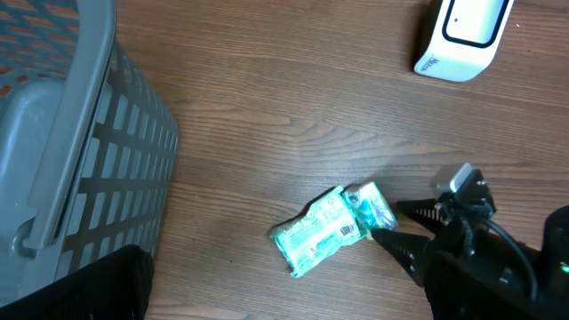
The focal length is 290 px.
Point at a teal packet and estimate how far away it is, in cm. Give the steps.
Position in the image: (308, 238)
Edge pixels: (283, 253), (351, 211)
Span in pixels = √((351 - 283)² + (253 - 211)²) = 80 px
Physical span ≈ 10.9 cm
Distance = focal length · physical span / span in pixels = 290 · 10.9 / 80 = 39.5 cm
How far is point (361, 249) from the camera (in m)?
0.414
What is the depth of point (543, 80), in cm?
44.9
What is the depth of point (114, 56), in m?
0.185
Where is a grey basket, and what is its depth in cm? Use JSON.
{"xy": [90, 128], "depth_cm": 15.0}
